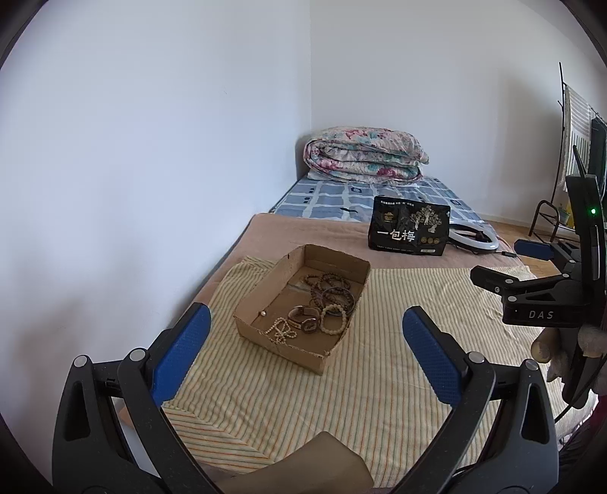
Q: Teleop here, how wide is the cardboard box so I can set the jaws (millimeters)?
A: Looks like 182 mm.
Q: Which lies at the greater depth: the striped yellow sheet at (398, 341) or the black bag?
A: The black bag, I'd say.
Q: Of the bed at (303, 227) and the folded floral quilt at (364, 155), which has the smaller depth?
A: The bed sits closer.
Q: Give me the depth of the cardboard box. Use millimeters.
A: 511 mm from the camera.
